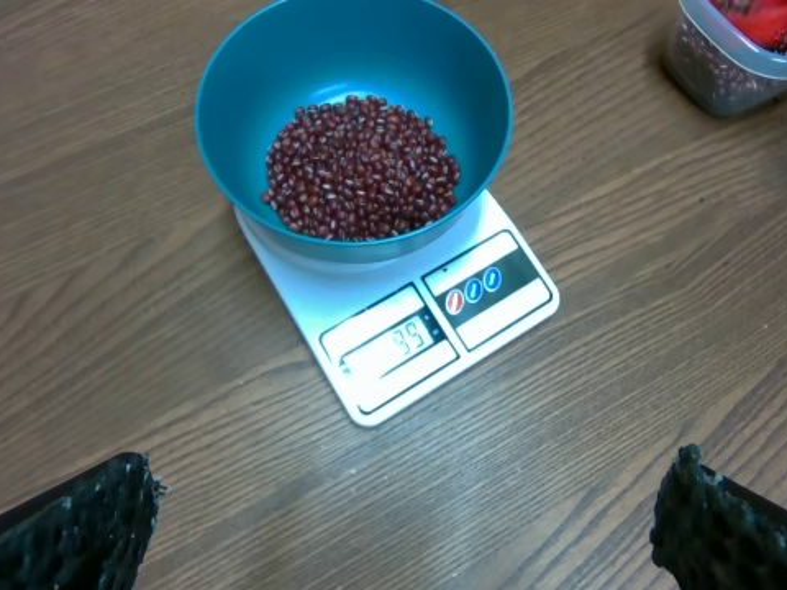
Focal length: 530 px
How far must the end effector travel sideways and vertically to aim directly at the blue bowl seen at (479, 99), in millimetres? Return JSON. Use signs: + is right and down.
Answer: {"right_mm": 38, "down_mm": -38}
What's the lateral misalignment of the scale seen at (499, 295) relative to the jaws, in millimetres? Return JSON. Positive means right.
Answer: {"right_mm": 53}
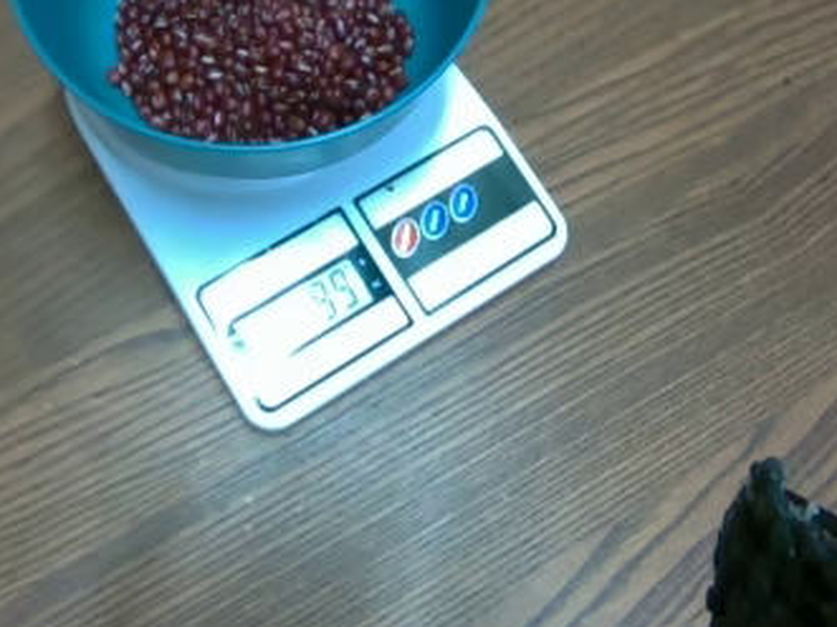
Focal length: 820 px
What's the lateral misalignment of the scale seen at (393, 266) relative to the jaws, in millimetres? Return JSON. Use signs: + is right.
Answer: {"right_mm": 19}
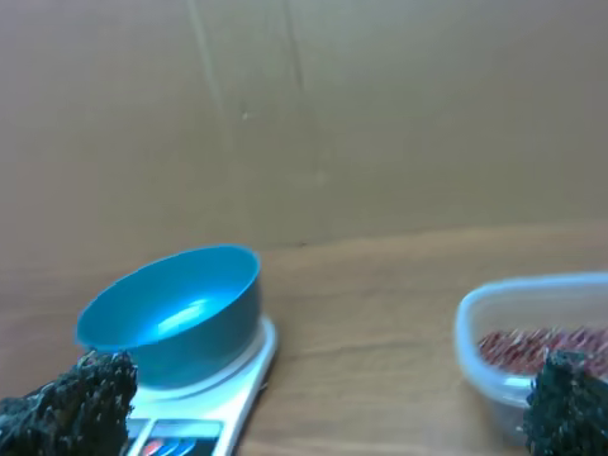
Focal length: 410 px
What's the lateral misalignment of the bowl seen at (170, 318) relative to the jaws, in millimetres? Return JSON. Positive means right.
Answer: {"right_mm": -183}
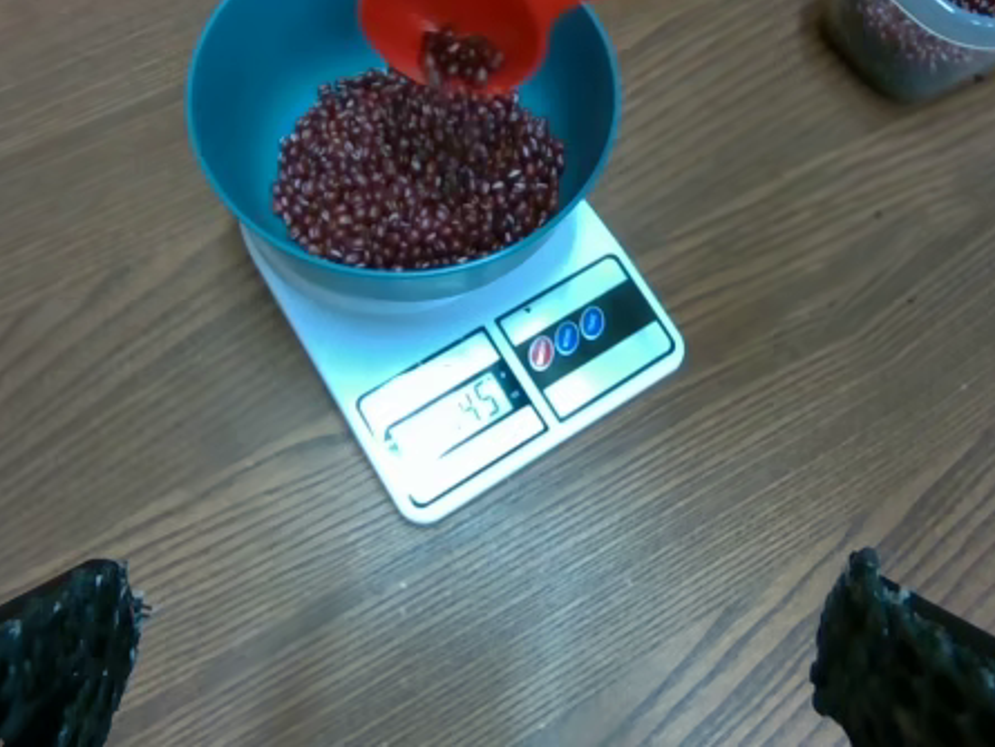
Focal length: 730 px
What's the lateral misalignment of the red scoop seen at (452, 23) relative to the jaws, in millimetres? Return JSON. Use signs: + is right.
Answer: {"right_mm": -13}
